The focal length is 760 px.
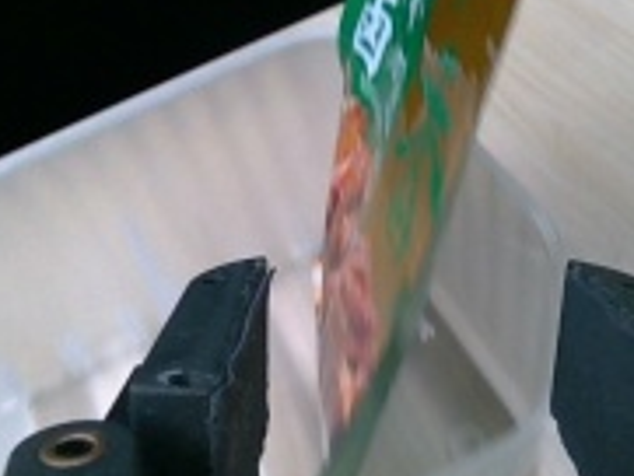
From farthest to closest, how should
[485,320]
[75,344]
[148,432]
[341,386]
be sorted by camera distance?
[75,344] → [485,320] → [341,386] → [148,432]

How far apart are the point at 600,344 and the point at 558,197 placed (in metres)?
0.228

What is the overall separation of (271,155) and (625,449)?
212 mm

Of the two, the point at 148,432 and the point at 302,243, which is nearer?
the point at 148,432

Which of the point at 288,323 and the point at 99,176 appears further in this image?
the point at 288,323

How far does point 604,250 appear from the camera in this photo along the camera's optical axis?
0.919 feet

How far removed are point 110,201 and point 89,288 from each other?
3.8 cm

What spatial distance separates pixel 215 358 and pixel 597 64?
0.317 m

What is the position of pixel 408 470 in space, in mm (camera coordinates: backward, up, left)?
(-244, -76, -30)

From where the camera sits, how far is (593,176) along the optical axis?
30.5 cm

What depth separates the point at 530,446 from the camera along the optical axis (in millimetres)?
205

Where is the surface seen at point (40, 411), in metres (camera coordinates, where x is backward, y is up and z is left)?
(-0.294, -0.067, 0.107)

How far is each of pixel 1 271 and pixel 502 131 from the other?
212 mm

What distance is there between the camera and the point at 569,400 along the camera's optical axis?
94mm

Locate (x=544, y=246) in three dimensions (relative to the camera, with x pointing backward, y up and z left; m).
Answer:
(-0.184, -0.002, -0.056)

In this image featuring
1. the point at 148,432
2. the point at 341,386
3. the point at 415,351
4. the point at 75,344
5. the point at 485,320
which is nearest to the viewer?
the point at 148,432

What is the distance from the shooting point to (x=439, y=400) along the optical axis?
25.6 cm

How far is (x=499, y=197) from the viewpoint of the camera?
0.661 feet

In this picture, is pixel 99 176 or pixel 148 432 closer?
pixel 148 432

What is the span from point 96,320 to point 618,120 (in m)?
0.230

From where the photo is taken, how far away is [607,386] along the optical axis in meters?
0.084

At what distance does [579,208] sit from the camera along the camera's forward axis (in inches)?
11.66

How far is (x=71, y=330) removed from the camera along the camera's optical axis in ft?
0.952
